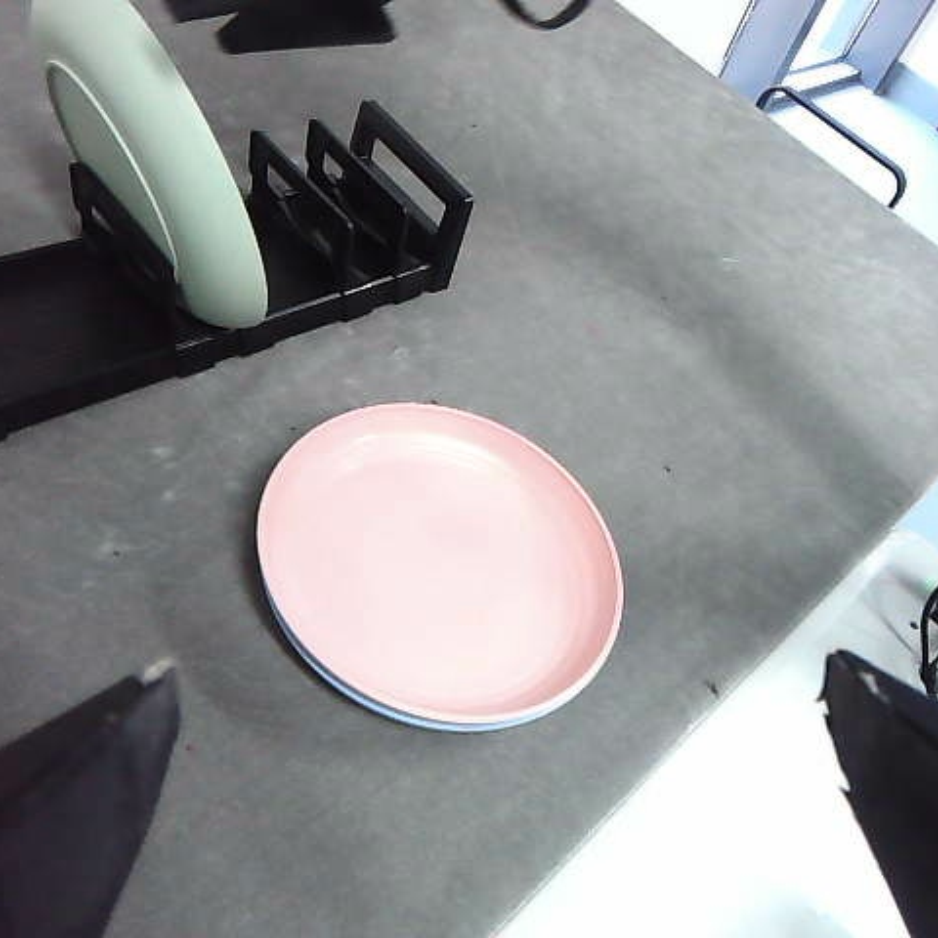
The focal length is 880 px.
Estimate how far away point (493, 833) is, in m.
0.419
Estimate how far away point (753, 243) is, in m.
0.828
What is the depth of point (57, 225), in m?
0.581
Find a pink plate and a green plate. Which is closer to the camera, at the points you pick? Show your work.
Pink plate: pixel (442, 559), depth: about 49.7 cm
Green plate: pixel (145, 157), depth: about 41.1 cm
Comparison: 41.1 < 49.7
Closer to the camera: green plate
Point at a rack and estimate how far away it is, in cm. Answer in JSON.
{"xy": [20, 354], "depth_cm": 50.2}
